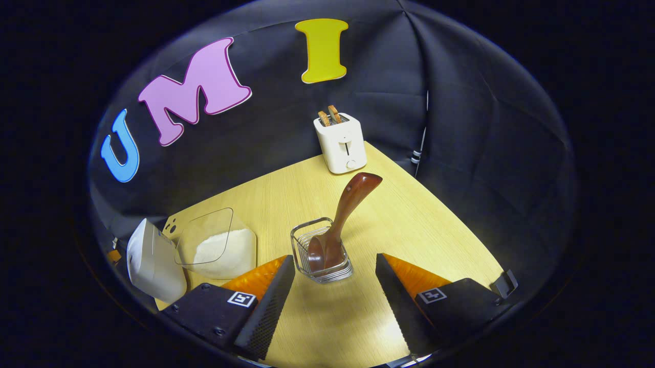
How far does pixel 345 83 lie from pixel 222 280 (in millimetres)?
774

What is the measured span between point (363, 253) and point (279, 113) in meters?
0.509

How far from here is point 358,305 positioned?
0.208m

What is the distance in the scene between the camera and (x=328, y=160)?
49.0cm

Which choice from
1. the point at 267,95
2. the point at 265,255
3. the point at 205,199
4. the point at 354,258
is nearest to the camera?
the point at 354,258

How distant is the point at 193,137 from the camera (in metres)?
0.371

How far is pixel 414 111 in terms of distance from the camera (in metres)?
0.515

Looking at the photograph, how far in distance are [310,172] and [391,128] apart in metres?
0.382

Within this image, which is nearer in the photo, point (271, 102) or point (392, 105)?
point (271, 102)

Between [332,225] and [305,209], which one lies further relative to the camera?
[305,209]

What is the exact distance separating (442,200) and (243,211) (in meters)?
0.772

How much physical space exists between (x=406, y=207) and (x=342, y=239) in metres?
0.169

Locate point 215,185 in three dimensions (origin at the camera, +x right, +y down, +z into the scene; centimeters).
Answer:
(-47.2, -1.6, 57.5)

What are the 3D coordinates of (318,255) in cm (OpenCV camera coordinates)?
(-1.4, 11.4, 23.1)

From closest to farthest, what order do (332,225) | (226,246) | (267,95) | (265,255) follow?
(332,225), (226,246), (265,255), (267,95)

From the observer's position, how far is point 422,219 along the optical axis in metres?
0.310

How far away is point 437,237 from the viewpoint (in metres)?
0.263

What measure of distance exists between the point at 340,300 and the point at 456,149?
1.995ft

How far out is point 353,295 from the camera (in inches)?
8.92

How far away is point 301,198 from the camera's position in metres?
0.474

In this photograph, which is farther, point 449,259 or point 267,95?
point 267,95

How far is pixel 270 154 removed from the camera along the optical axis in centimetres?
57.8

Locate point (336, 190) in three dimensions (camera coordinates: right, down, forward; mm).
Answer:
(26, 6, 461)
